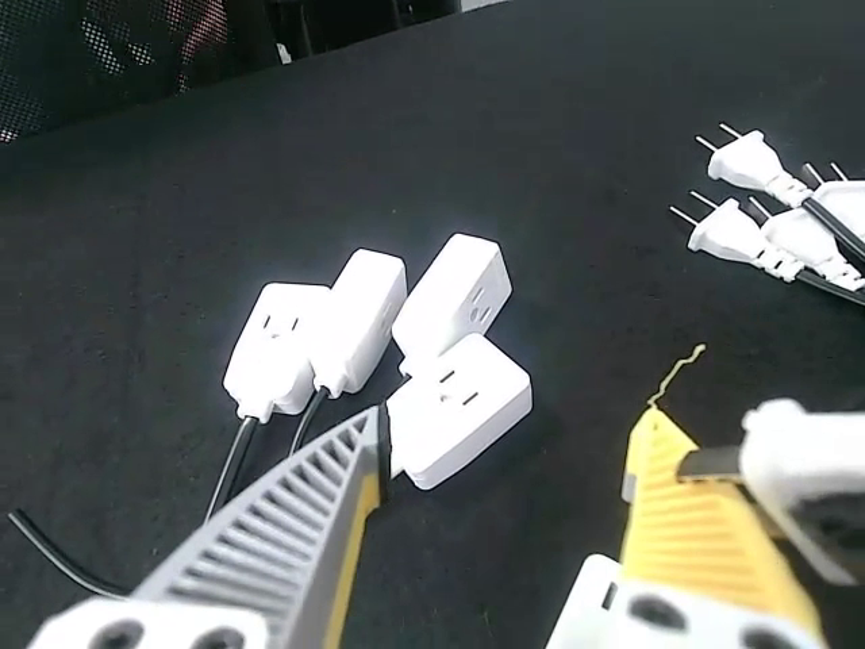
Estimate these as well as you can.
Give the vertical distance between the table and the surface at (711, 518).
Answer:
Around 0.107 m
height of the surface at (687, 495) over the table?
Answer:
Around 0.105 m
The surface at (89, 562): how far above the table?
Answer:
Around 0.000 m
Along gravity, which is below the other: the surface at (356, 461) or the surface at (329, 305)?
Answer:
The surface at (329, 305)
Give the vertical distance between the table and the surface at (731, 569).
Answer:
Around 0.112 m
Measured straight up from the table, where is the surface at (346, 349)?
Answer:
Around 0.027 m
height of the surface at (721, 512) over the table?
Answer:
Around 0.107 m
